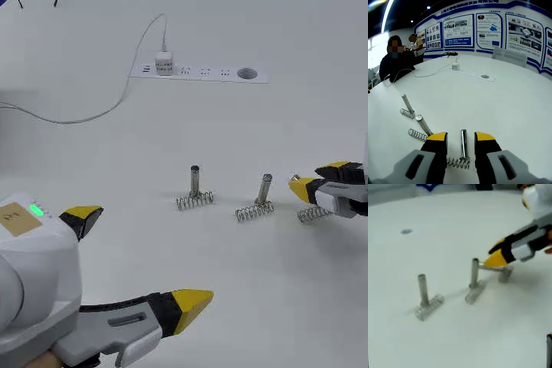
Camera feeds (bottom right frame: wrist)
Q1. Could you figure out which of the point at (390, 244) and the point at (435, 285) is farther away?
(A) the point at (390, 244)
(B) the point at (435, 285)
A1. A

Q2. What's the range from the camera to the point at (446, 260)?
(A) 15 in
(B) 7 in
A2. A

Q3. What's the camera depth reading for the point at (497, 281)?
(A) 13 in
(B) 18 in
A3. A

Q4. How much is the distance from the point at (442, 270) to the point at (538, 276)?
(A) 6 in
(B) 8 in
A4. B

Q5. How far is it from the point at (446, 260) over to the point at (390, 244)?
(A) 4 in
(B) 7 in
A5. B

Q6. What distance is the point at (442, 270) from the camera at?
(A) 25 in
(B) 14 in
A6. B

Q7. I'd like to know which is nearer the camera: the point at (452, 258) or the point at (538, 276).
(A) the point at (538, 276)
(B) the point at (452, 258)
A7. A

